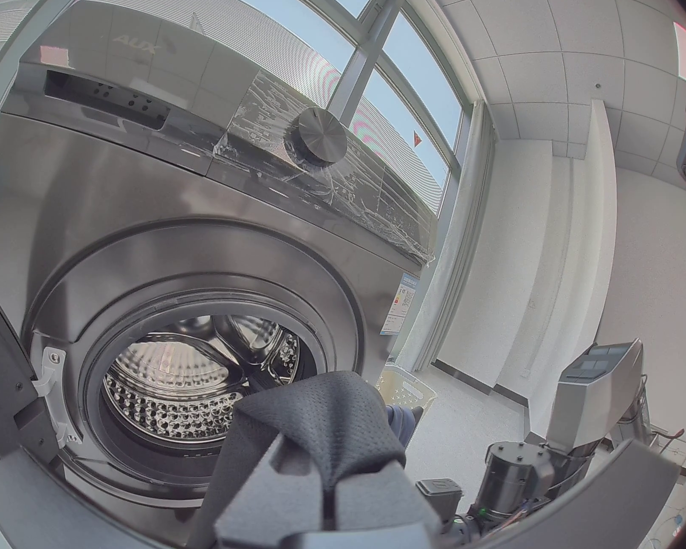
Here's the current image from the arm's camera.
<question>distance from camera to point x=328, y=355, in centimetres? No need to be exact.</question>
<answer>31 cm</answer>
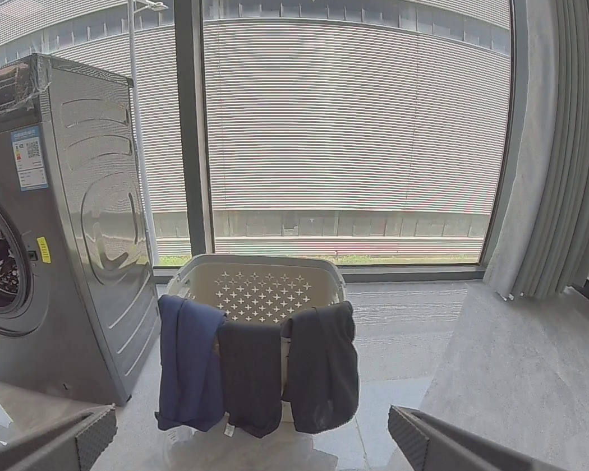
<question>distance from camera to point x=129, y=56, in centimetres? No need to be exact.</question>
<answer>95 cm</answer>
